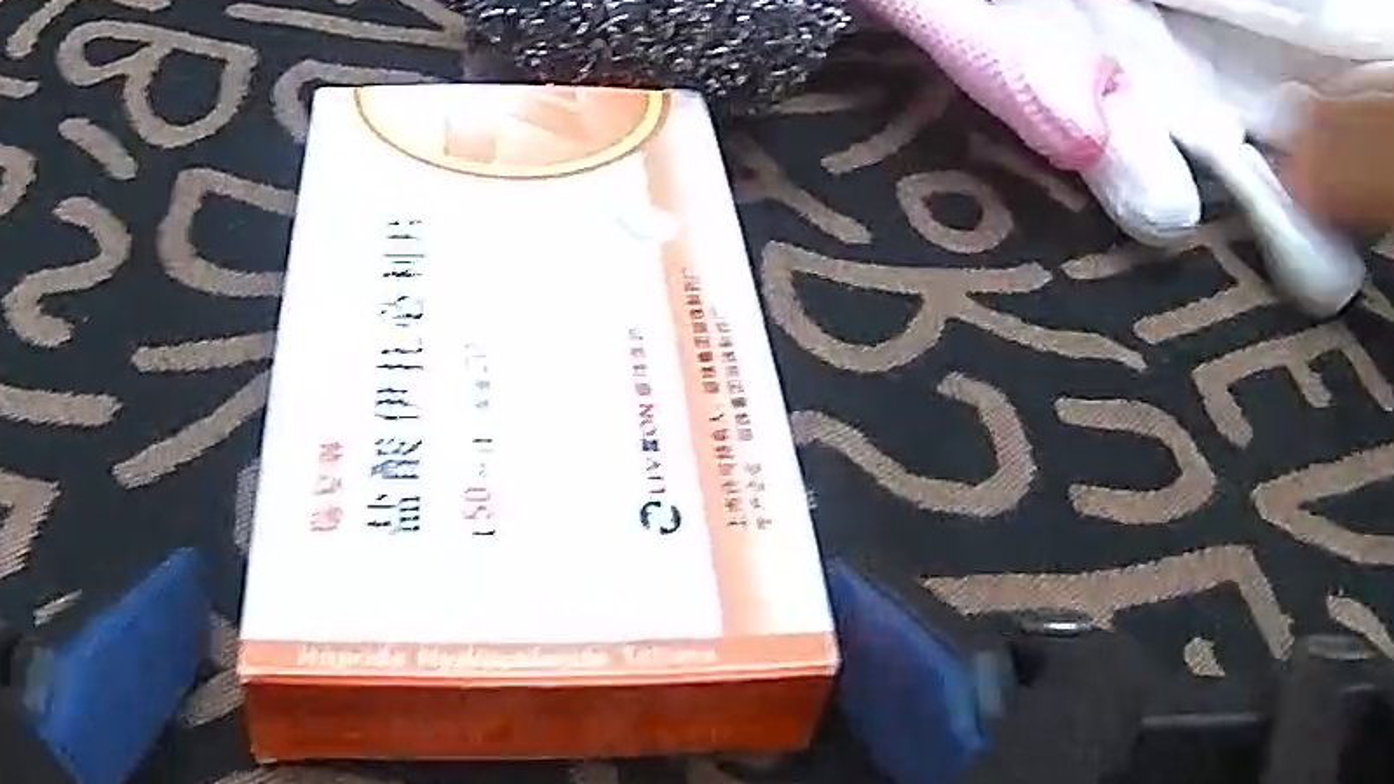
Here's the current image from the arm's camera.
**Let's figure out how wide the flat white-and-orange cardboard medicine box at column 530, row 413 is. A rough figure will do.**
~6 cm

